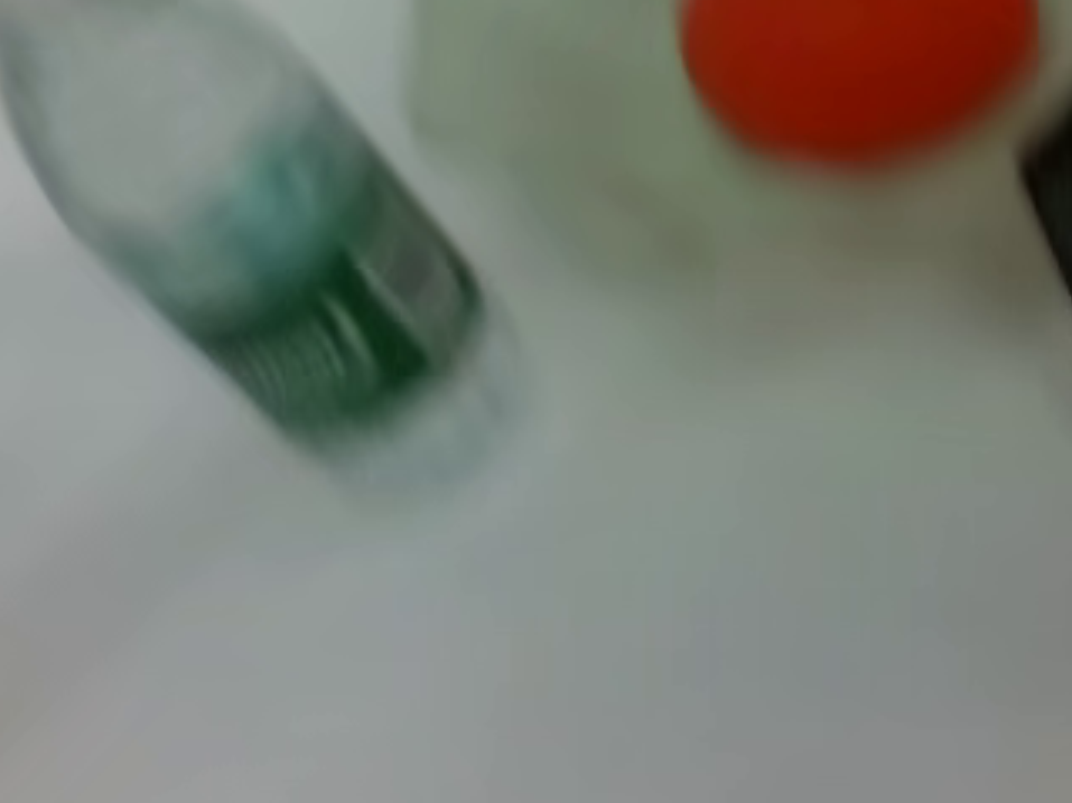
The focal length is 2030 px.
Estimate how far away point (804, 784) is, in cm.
38.0
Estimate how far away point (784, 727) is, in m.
0.390
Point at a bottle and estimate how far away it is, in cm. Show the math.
Position in the image: (186, 146)
Edge pixels: (104, 257), (301, 59)
Apparent size = √((301 − 104)² + (257 − 59)²) = 279 px
Actual size ≈ 5.6 cm
Distance from the camera = focal length × actual size / apparent size = 2030 × 5.6 / 279 = 40.7 cm
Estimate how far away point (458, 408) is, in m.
0.454
